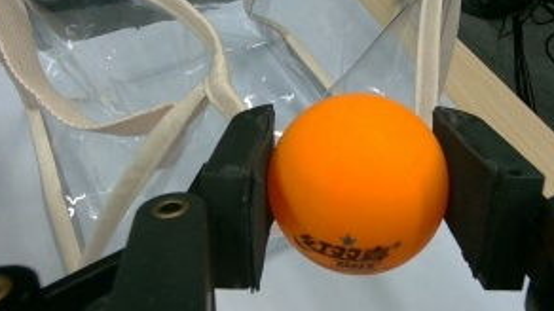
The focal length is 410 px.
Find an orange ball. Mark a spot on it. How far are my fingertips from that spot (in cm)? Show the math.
Where the fingertips would meet: at (352, 146), depth: about 11.2 cm
Orange ball: at (355, 179), depth: about 8.1 cm
Ahead = object depth - fingertip depth = 8.1 - 11.2 = -3.1 cm
Right of the fingertips: about -0.2 cm
Down from the fingertips: about 0.4 cm
Total distance = sqrt(ahead^2 + right^2 + down^2) = sqrt((-3.1)^2 + (-0.2)^2 + 0.4^2) = 3.1 cm
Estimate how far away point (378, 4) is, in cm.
50.3
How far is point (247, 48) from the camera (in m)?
0.42
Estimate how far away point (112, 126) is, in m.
0.19
